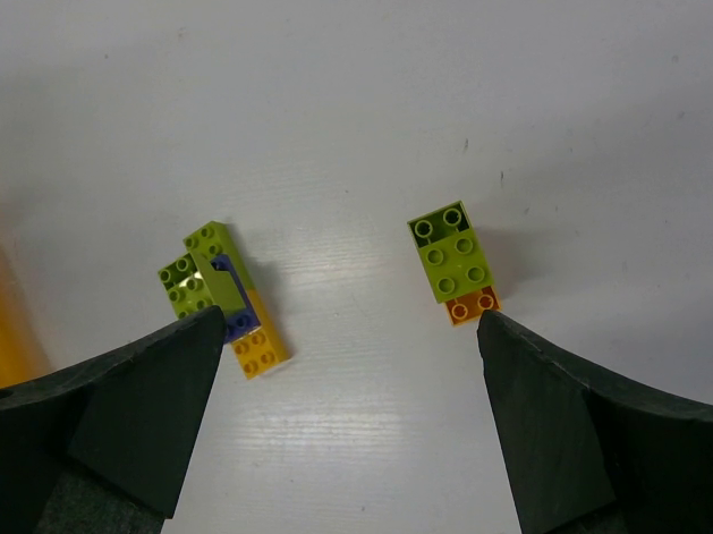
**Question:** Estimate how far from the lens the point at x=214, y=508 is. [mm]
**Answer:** Approximately 365 mm.

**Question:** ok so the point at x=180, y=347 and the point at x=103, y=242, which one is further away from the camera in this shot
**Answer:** The point at x=103, y=242.

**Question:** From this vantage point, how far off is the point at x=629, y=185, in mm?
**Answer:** Approximately 295 mm.

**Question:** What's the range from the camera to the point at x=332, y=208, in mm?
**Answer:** Approximately 350 mm.

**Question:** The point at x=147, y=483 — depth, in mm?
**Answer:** Approximately 102 mm.

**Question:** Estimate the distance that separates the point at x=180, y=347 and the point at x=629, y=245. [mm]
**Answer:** Approximately 292 mm.

